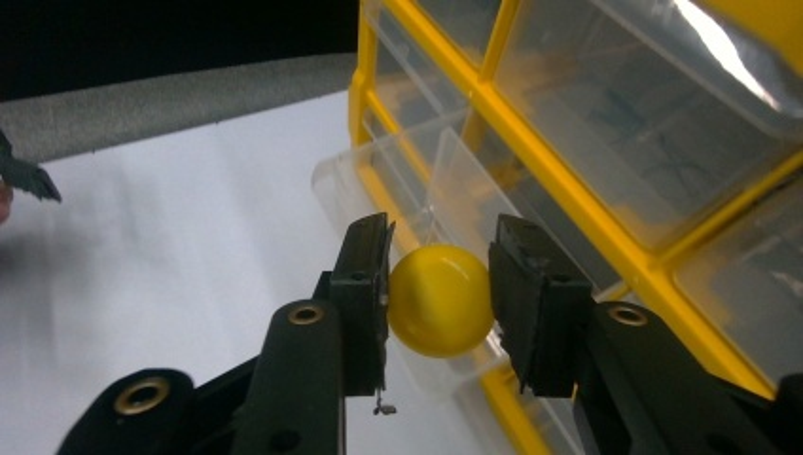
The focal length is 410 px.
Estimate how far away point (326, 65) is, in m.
1.449
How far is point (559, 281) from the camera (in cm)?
7.1
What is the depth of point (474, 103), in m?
0.221
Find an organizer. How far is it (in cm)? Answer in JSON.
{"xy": [595, 118], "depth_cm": 16.6}
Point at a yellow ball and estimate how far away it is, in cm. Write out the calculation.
Location: (438, 298)
Endpoints: (441, 245), (441, 357)
Apparent size = 357 - 245 = 112 px
Actual size ≈ 2.4 cm
Distance from the camera = focal length * actual size / apparent size = 410 * 2.4 / 112 = 8.8 cm
